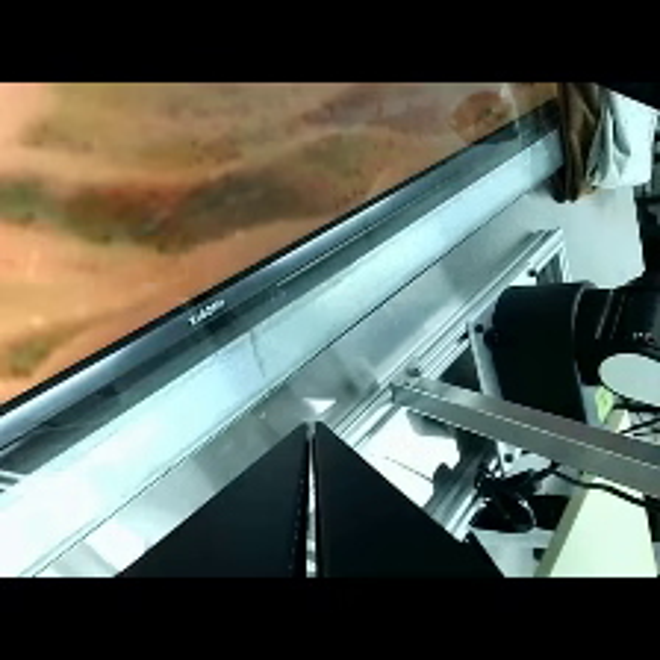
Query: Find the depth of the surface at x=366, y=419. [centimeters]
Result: 48.8 centimeters, roughly.
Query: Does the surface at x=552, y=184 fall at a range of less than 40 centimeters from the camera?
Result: No
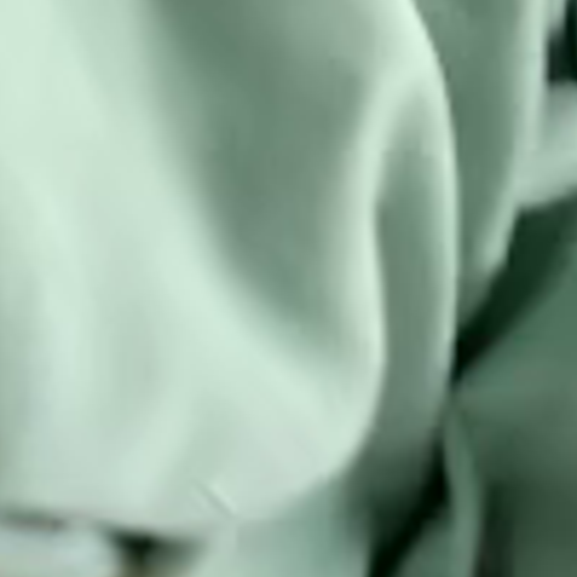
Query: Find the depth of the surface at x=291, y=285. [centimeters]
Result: 17.3 centimeters, roughly.
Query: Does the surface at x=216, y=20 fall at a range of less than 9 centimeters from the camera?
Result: No
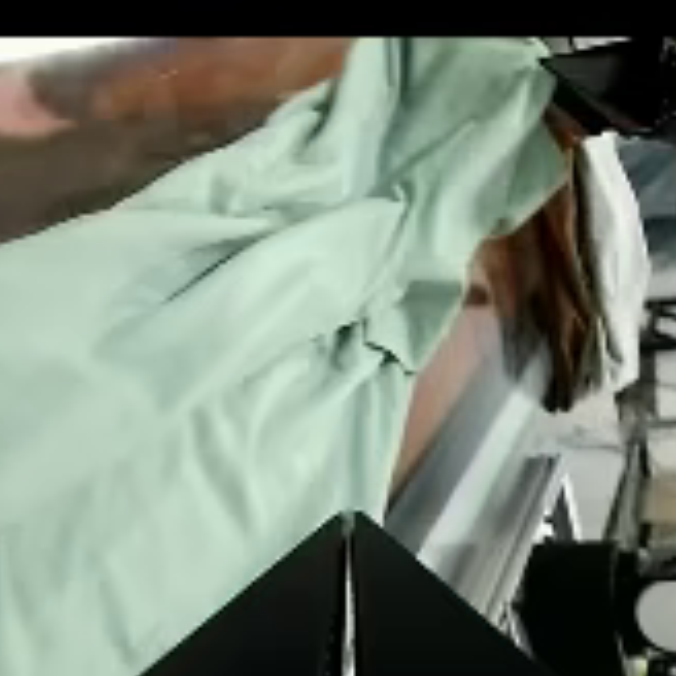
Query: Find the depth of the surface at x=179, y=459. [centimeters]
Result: 41.0 centimeters, roughly.
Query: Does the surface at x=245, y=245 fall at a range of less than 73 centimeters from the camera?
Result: Yes
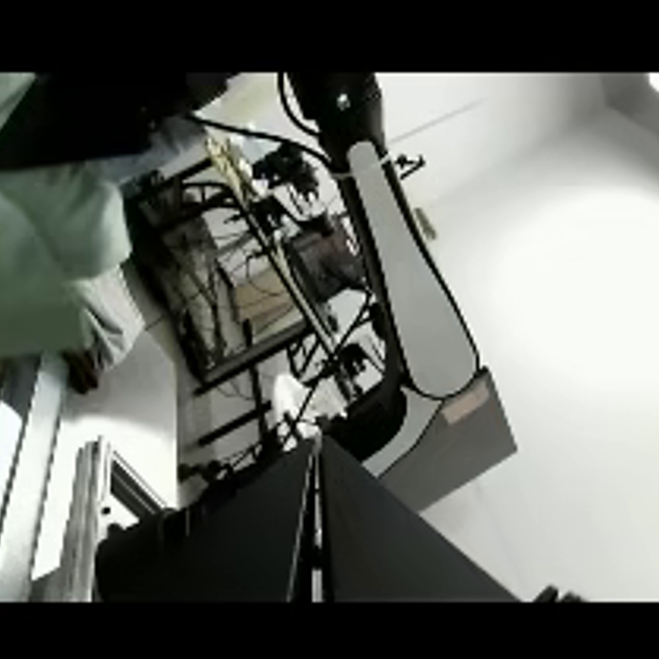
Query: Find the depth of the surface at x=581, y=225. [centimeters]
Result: 412.7 centimeters, roughly.
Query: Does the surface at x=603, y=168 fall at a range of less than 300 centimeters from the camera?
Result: No
